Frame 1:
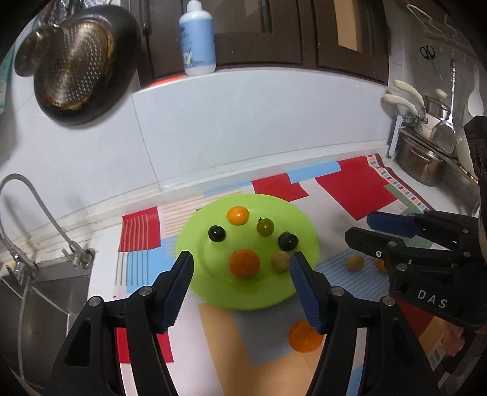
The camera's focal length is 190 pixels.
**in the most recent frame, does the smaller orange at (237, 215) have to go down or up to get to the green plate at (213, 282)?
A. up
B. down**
B

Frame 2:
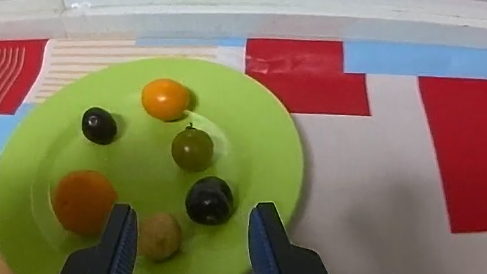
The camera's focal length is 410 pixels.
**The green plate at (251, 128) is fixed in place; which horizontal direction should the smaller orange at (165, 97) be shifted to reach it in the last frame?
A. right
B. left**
A

